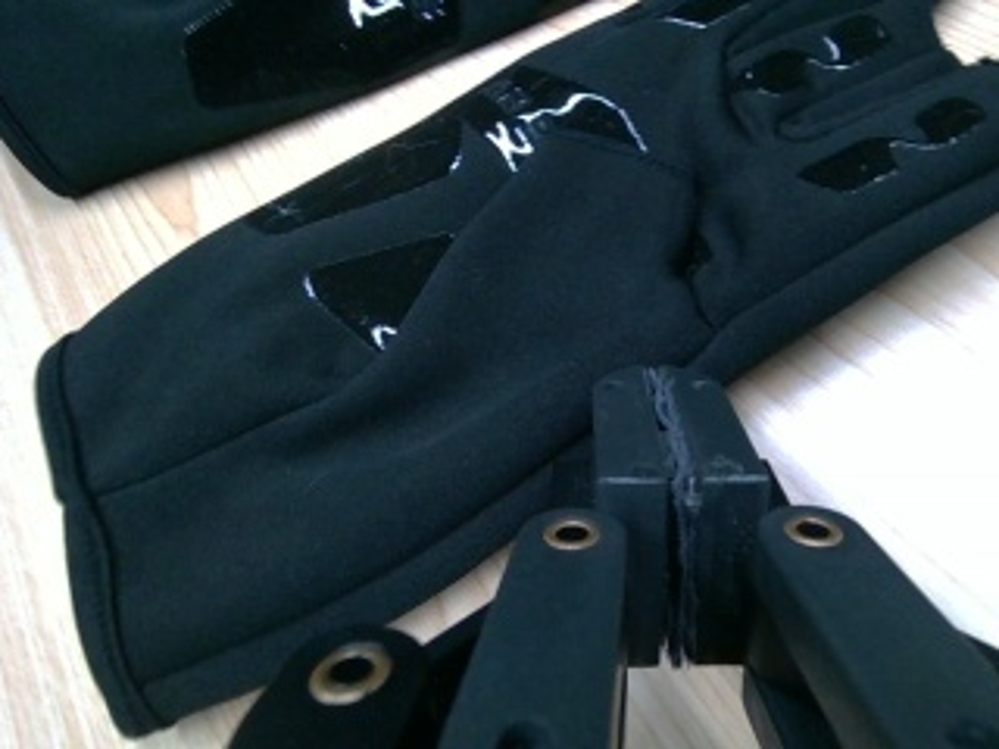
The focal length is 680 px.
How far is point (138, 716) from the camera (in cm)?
9.3
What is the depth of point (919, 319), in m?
0.12
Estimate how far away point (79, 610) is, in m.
0.10
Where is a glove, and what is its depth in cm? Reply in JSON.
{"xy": [313, 404], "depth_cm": 10.8}
